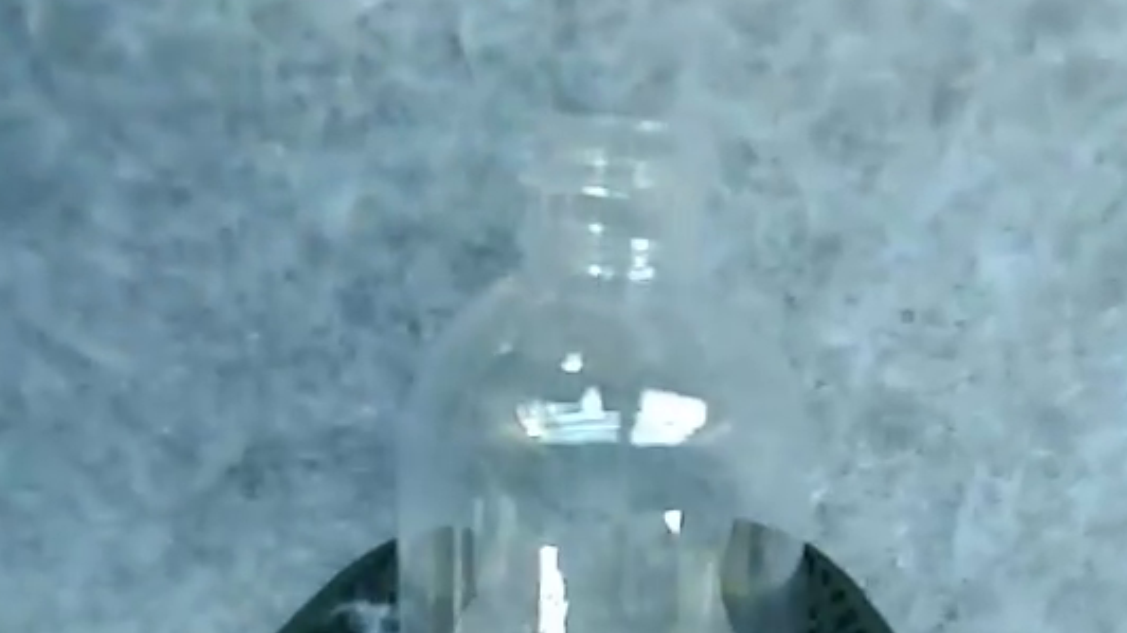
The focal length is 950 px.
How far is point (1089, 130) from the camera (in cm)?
11.5
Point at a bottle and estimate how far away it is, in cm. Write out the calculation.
Position in the image: (604, 500)
Endpoints: (399, 498), (807, 502)
Size in the image = √((807 − 399)² + (502 − 498)²) = 408 px
Physical size ≈ 5.1 cm
Distance from the camera = focal length × physical size ÷ size in the image = 950 × 5.1 ÷ 408 = 11.9 cm
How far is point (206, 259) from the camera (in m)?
0.11
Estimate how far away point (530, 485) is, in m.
0.11
